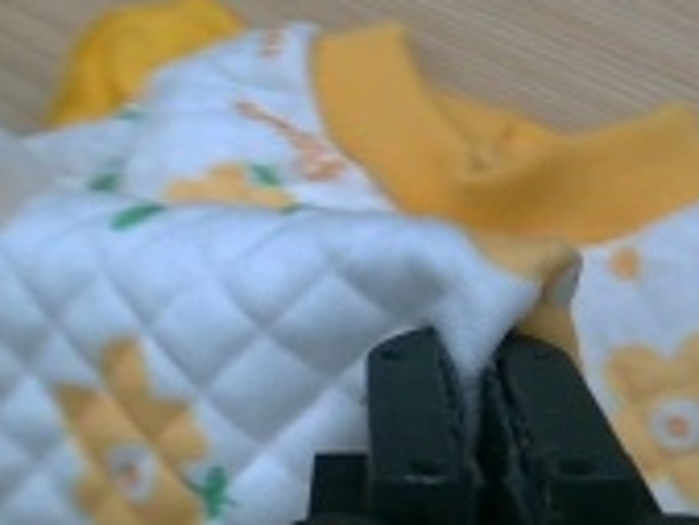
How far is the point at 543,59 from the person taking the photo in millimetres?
243

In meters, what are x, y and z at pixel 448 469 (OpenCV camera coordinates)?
(0.009, 0.018, 0.078)

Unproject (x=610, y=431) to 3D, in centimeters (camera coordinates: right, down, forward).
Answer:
(2.5, 1.6, 8.4)

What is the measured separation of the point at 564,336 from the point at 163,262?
0.057 m

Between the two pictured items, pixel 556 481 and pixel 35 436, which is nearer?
pixel 556 481

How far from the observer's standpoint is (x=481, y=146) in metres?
0.198

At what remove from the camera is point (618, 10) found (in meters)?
0.249

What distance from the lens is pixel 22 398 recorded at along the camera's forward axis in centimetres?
13.0

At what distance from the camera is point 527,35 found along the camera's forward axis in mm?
249

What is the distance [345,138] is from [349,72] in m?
0.020

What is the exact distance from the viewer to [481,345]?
0.108 m

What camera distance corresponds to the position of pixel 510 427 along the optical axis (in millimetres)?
90

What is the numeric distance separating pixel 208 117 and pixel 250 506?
0.120 metres

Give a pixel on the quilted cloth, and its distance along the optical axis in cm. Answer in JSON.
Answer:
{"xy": [126, 328], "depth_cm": 12.2}

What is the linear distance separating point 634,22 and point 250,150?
0.371ft

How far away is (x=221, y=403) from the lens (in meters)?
0.119

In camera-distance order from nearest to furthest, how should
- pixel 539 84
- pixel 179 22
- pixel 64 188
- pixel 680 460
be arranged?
pixel 680 460, pixel 64 188, pixel 539 84, pixel 179 22

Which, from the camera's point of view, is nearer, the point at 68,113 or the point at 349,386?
the point at 349,386
